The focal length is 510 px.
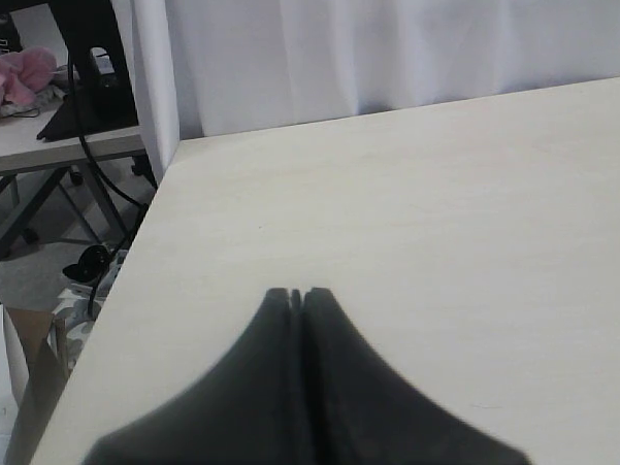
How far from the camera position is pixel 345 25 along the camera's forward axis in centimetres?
60.1

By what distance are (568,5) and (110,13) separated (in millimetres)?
633

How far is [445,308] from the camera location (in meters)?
0.364

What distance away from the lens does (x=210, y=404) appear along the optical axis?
0.068 m

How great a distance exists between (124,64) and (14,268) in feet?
3.984

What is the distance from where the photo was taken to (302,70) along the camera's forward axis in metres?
0.632

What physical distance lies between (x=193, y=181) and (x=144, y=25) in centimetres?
18.7

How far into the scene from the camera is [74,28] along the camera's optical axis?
80.0 centimetres

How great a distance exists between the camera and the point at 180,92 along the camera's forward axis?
0.660m

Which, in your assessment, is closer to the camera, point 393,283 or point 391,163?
point 393,283

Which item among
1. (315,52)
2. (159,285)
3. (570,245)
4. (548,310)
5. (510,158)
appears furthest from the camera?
(315,52)

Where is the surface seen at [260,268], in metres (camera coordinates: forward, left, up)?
(0.444, 0.043, -0.031)

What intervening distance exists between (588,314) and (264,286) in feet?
0.785

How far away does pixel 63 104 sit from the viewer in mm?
923

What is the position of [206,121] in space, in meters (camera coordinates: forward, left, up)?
(0.682, 0.140, 0.151)

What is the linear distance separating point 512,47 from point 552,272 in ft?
1.164

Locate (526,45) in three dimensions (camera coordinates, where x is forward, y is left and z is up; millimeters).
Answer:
(612, -261, 226)

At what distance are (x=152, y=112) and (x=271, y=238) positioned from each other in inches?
10.81

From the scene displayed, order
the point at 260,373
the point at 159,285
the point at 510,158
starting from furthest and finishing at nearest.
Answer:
the point at 510,158 → the point at 159,285 → the point at 260,373

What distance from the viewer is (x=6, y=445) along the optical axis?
20.01 inches

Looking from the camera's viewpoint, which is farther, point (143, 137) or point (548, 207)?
point (143, 137)

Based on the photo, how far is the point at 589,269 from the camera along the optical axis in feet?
1.215

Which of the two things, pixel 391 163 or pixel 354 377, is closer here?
pixel 354 377
